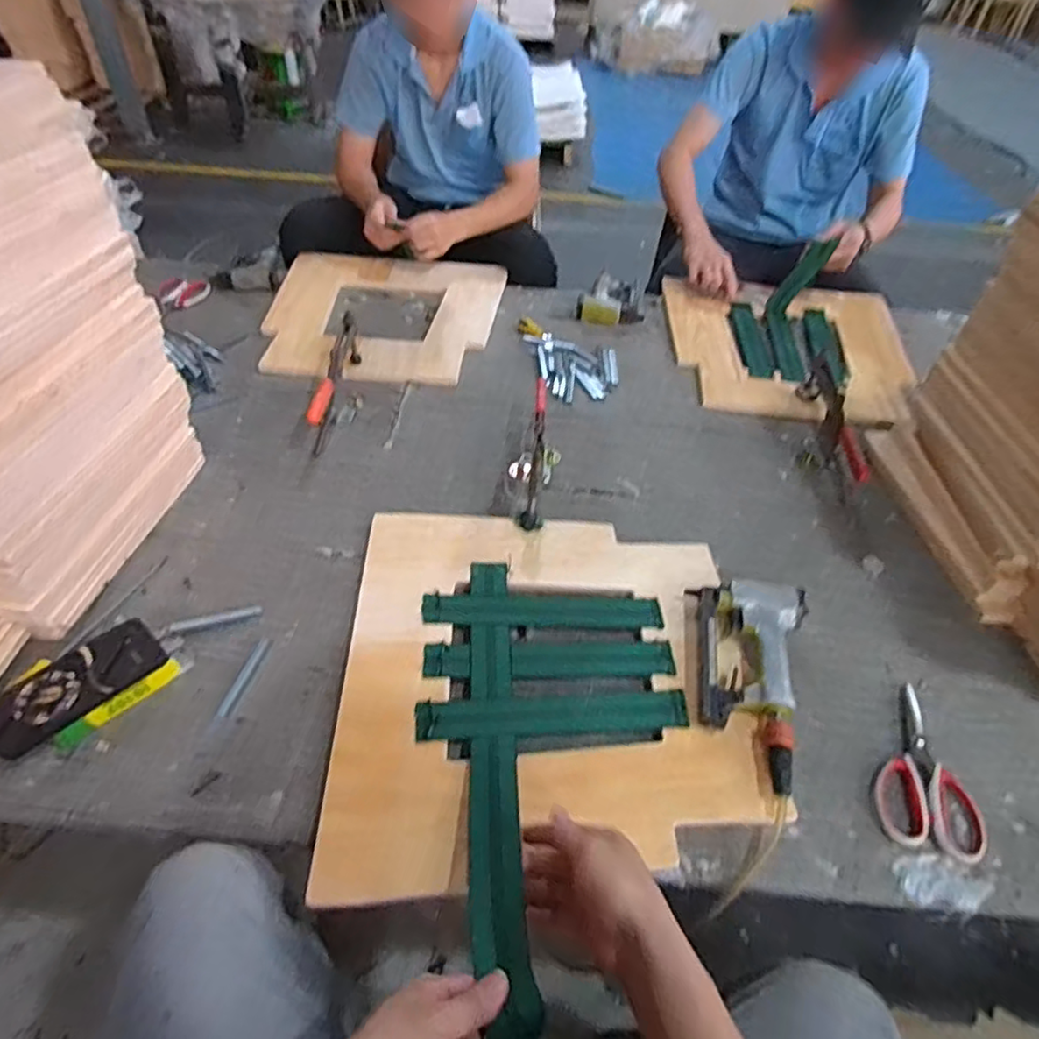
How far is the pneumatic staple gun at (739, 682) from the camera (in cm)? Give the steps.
Opposite edges: (794, 586), (776, 797)
Physical span across the view: about 24.5 cm
Apparent span = sqrt((794 - 776)^2 + (797 - 586)^2) = 212 px
Focal length: about 630 px
Depth = focal length * physical span / apparent span = 630 * 24.5 / 212 = 72.8 cm
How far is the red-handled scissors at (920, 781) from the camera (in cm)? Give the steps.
Opposite edges: (899, 689), (986, 852)
Physical span across the view: about 19.9 cm
Apparent span = sqrt((986 - 899)^2 + (852 - 689)^2) = 185 px
Depth = focal length * physical span / apparent span = 630 * 19.9 / 185 = 67.8 cm
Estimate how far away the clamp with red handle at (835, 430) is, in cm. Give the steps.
Opposite edges: (811, 362), (854, 489)
Physical span across the view: about 21.9 cm
Apparent span = sqrt((854 - 811)^2 + (489 - 362)^2) = 134 px
Depth = focal length * physical span / apparent span = 630 * 21.9 / 134 = 103.0 cm
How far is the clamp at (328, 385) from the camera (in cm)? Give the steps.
Opposite edges: (349, 311), (314, 458)
Physical span across the view: about 25.9 cm
Apparent span = sqrt((349 - 314)^2 + (458 - 311)^2) = 151 px
Depth = focal length * physical span / apparent span = 630 * 25.9 / 151 = 108.1 cm
